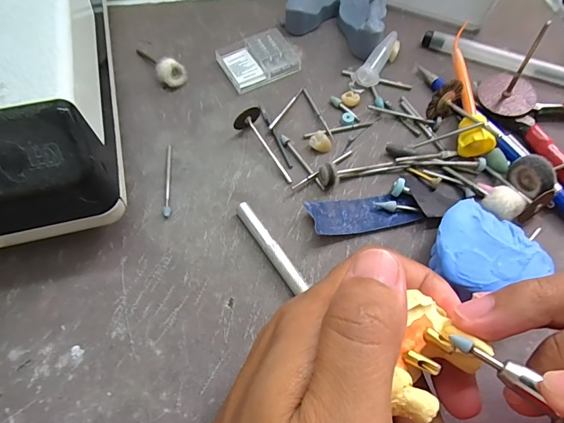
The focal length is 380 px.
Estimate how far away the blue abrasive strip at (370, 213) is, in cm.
19.8
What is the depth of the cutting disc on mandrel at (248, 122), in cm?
20.9
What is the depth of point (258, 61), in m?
0.235
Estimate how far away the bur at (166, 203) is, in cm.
20.5
